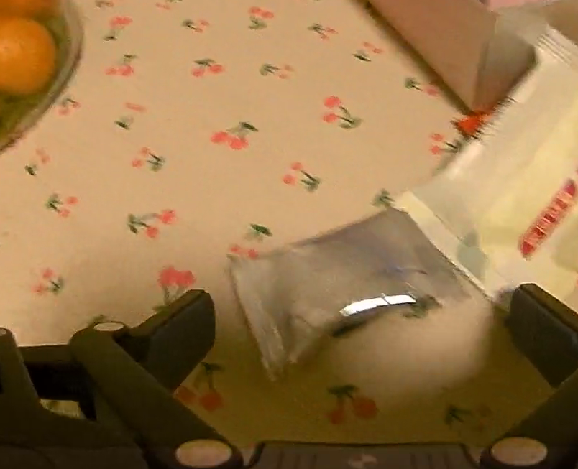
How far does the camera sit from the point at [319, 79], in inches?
8.4 in
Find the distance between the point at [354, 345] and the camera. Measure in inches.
6.0 in
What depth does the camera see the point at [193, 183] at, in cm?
19.3 cm
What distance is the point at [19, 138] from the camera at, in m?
0.221 m
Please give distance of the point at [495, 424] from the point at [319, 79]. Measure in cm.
14.9 cm
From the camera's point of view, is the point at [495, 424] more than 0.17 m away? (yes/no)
No
